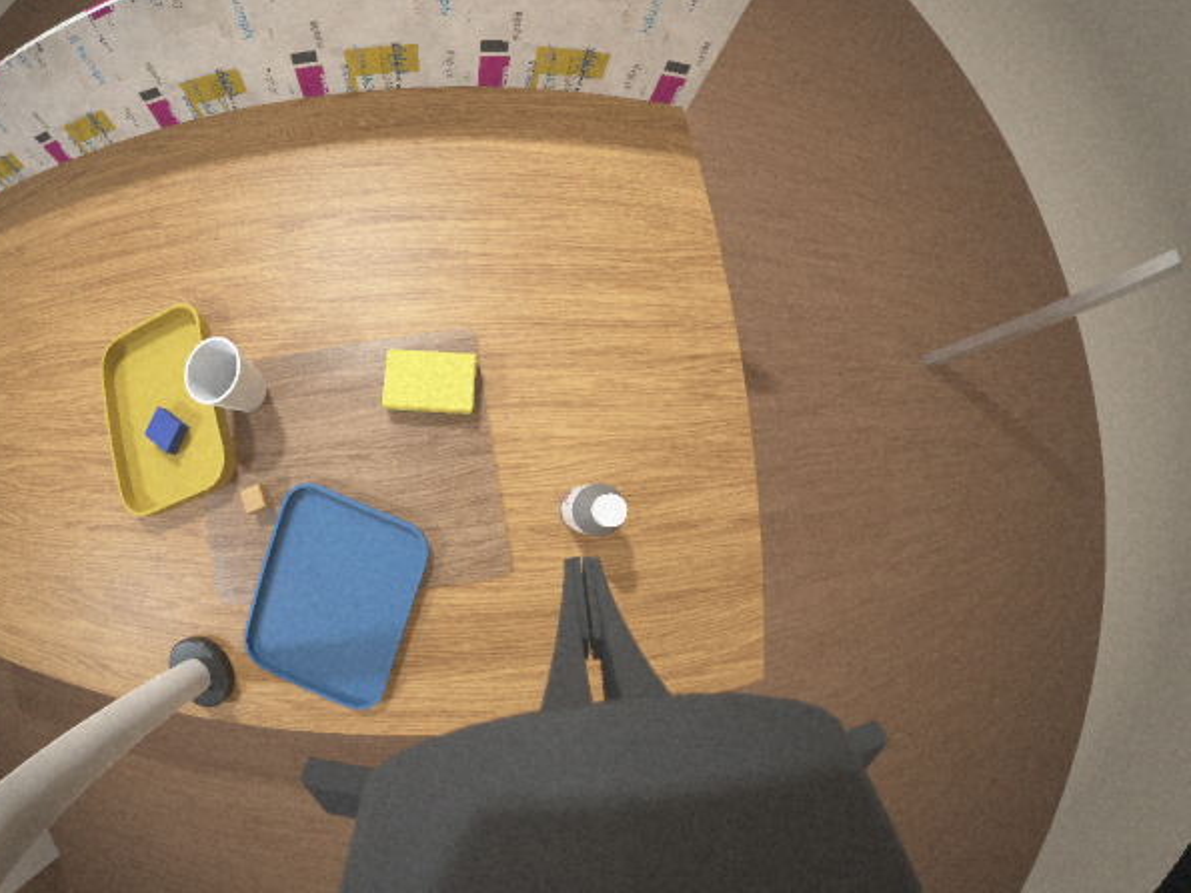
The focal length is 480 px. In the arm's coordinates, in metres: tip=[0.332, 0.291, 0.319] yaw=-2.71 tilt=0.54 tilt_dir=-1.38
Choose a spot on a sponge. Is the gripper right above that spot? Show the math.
Sponge: pixel (429, 381)
Going straight down, the gripper lands at: (498, 518)
Offset right in the image ≈ -0.077 m
Offset up in the image ≈ 0.147 m
Image right, in the arm's axes = (cos(yaw), sin(yaw)) = (cos(-2.71), sin(-2.71)) = (-0.908, -0.418)
Image up, in the arm's axes = (-sin(yaw), cos(yaw)) = (0.418, -0.908)
Move = offset right × image right + offset up × image up = -0.077 × (-0.908, -0.418) + 0.147 × (0.418, -0.908) = (0.131, -0.101) m
New position = tip + move = (0.332, 0.291) + (0.131, -0.101) = (0.463, 0.190) m
Distance to move = √(0.131² + (-0.101)²) = 0.165 m
Lined up (within 0.02 m)? 0.165 ≥ 0.02, so no
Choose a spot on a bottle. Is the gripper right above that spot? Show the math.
Bottle: pixel (593, 509)
Going straight down, the gripper lands at: (498, 518)
Offset right in the image ≈ 0.080 m
Offset up in the image ≈ 0.009 m
Image right, in the arm's axes = (cos(yaw), sin(yaw)) = (cos(-2.71), sin(-2.71)) = (-0.908, -0.418)
Image up, in the arm's axes = (-sin(yaw), cos(yaw)) = (0.418, -0.908)
Move = offset right × image right + offset up × image up = 0.080 × (-0.908, -0.418) + 0.009 × (0.418, -0.908) = (-0.069, -0.042) m
New position = tip + move = (0.332, 0.291) + (-0.069, -0.042) = (0.263, 0.249) m
Distance to move = √((-0.069)² + (-0.042)²) = 0.081 m
Lined up (within 0.02 m)? 0.081 ≥ 0.02, so no
